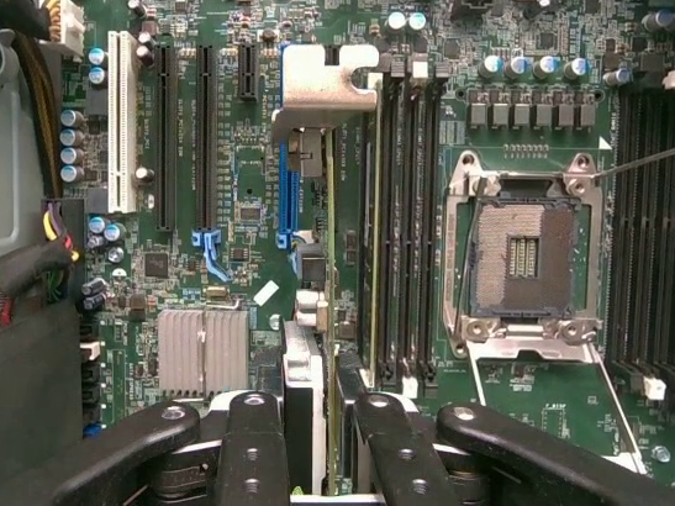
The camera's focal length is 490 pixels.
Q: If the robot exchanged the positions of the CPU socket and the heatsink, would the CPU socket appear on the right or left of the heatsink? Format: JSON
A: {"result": "left"}
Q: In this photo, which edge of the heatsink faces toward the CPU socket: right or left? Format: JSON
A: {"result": "right"}
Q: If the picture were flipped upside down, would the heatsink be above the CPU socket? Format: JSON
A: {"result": "yes"}
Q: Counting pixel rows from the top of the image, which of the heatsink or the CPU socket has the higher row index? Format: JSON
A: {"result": "the heatsink"}
